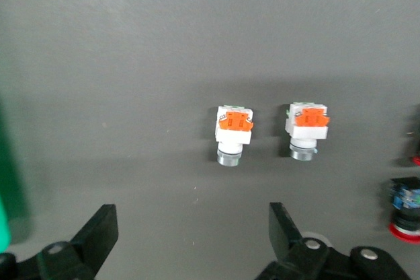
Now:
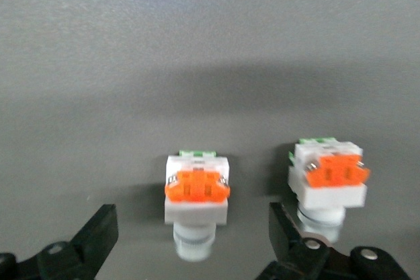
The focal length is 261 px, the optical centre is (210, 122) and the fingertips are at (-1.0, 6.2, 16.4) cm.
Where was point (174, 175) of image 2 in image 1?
[223, 115]
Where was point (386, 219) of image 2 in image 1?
[342, 155]
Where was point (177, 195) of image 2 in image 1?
[224, 125]
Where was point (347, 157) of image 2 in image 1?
[317, 109]
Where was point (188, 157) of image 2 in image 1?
[229, 107]
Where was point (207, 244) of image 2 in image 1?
[237, 156]
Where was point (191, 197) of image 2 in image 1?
[232, 127]
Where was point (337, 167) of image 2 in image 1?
[311, 115]
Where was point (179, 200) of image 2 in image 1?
[225, 128]
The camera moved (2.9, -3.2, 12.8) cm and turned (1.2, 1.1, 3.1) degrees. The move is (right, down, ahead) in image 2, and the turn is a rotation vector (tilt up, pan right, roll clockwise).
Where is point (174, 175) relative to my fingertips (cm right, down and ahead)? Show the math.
Same point in image 1: (223, 115)
Lens distortion: small
With the camera's turn undone = (223, 115) rotated by (-1.2, -1.1, -3.1) degrees = (218, 120)
Parallax in y = 120 - 175 = -55 px
Pixels from centre = 120 - 122 = -2 px
Depth = (focal length × move down - pixels from centre × move ahead) / parallax = (261 × (-3.2) - (-2) × 12.8) / (-55) = (-835.2 - (-25.6)) / (-55) = -809.6 / (-55) = 14.7 cm
Right of the camera = (x - centre x) × depth / focal length = (174 - 210) × 14.7 / 261 = -2.0 cm
Down from the camera = (y - centre y) × depth / focal length = (175 - 122) × 14.7 / 261 = 3.0 cm
Offset = (right, down, depth) - fingertips = (-2.0, 3.0, 14.7) - (-1.0, 6.2, 16.4) = (-1.0, -3.2, -1.7) cm
Between the fingers? no
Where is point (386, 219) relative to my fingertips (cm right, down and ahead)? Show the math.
Same point in image 1: (342, 155)
Lens distortion: small
With the camera's turn undone = (342, 155) rotated by (-1.2, -1.1, -3.1) degrees = (338, 153)
Parallax in y = 153 - 219 = -66 px
Pixels from centre = 153 - 122 = 31 px
Depth = (focal length × move down - pixels from centre × move ahead) / parallax = (261 × (-3.2) - 31 × 12.8) / (-66) = (-835.2 - 396.8) / (-66) = -1232 / (-66) = 18.7 cm
Right of the camera ≈ 12.8 cm
Down from the camera ≈ 7.0 cm
Offset = (right, down, depth) - fingertips = (12.8, 7.0, 18.7) - (-1.0, 6.2, 16.4) = (13.8, 0.8, 2.3) cm
Between the fingers? no
